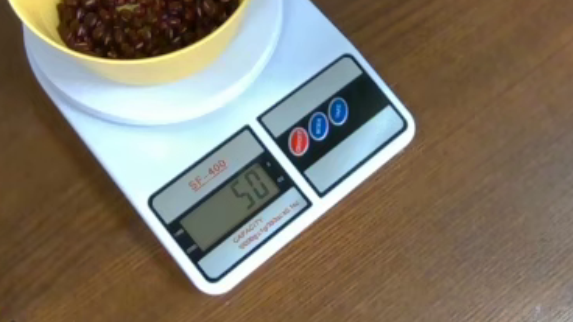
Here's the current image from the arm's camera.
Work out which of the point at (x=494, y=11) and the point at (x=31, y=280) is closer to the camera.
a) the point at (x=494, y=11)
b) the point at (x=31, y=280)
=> b
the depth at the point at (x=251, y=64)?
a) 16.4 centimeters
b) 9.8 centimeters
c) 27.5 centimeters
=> c
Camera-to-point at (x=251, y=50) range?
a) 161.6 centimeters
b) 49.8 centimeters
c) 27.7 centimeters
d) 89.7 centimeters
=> c
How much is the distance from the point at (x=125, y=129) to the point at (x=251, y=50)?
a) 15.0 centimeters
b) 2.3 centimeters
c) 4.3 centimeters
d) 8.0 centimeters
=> d
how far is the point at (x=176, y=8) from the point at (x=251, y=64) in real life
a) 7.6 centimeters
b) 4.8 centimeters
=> b
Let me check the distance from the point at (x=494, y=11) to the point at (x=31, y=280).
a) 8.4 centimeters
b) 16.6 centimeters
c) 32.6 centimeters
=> c
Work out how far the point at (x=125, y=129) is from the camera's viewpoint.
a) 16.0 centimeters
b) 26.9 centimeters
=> b
